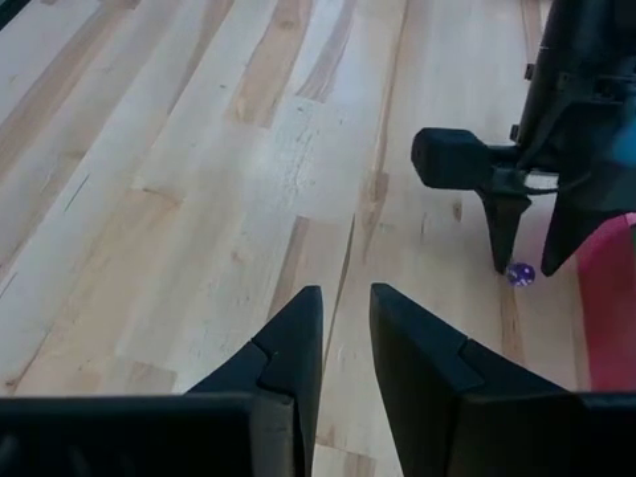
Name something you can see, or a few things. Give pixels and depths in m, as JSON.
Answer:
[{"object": "purple die", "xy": [521, 273], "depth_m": 0.329}, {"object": "pink tray", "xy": [608, 312], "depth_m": 0.287}]

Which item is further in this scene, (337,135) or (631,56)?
(337,135)

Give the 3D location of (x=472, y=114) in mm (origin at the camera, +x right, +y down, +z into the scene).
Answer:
(150, -121, 422)

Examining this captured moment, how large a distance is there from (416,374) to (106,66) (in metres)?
0.42

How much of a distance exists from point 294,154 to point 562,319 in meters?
0.24

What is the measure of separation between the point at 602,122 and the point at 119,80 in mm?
377

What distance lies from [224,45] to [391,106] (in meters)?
0.18

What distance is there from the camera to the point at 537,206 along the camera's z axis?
1.232ft

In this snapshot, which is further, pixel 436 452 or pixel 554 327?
pixel 554 327

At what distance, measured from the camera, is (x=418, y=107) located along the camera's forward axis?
1.368 ft

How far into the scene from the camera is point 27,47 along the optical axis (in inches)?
15.47

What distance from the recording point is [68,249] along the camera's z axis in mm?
299

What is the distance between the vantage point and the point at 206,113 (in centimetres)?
37.9

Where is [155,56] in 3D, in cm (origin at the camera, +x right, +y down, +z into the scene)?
(-15.5, -17.3, 40.8)

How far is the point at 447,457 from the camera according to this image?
6.2cm

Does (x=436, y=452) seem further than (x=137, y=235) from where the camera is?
No

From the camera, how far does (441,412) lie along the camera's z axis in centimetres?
6.3

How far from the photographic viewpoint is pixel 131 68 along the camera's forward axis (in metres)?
0.40
